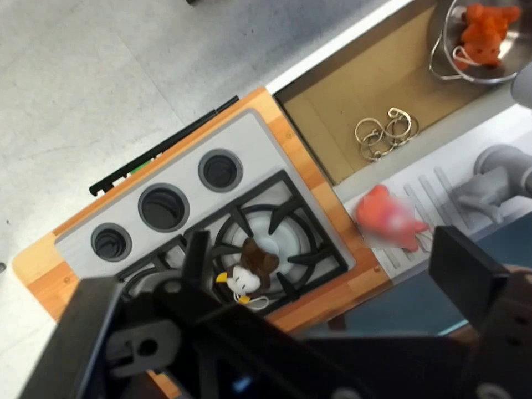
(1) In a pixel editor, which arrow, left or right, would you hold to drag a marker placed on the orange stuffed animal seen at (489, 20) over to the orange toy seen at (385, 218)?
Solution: left
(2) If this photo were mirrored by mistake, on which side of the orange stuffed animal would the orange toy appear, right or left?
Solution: right
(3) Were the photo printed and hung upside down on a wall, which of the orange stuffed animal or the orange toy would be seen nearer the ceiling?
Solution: the orange toy
